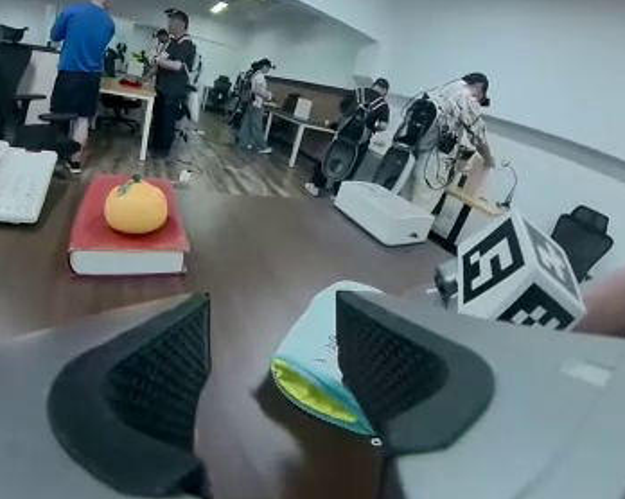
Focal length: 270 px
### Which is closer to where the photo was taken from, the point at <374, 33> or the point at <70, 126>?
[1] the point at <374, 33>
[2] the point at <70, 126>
2

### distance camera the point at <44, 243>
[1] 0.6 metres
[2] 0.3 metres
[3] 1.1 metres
2

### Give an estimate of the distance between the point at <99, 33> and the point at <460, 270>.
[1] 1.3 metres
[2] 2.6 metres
2

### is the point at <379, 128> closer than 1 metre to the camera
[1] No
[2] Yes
1

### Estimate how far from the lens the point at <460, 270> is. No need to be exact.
0.2 metres.

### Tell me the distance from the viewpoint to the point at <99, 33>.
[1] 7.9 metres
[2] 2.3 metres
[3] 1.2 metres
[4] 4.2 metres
3

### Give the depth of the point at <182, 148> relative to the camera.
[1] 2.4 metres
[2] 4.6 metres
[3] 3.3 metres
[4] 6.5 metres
3

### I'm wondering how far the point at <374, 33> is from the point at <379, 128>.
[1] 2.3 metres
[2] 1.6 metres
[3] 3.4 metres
2

